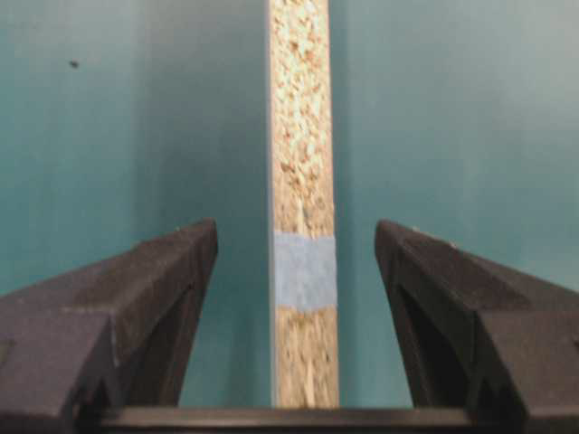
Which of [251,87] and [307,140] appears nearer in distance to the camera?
[307,140]

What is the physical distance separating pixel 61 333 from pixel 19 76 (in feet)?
0.486

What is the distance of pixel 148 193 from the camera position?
194 mm

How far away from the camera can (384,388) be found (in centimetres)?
19.1

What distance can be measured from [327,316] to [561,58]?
0.137 metres

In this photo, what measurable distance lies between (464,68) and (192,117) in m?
0.097

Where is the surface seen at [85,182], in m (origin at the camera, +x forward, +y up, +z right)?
(0.193, 0.011, -0.065)

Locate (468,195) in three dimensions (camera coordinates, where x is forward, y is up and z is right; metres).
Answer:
(0.200, 0.006, 0.066)

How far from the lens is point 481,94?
0.665 feet

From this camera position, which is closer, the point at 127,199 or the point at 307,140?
the point at 307,140

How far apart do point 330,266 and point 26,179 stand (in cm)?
11.2

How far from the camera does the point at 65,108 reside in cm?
19.5

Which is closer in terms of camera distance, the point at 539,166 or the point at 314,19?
the point at 314,19

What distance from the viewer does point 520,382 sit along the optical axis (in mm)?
68

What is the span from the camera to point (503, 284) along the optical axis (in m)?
0.093

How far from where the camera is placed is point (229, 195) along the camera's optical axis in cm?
19.5

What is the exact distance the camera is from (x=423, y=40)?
0.667 feet
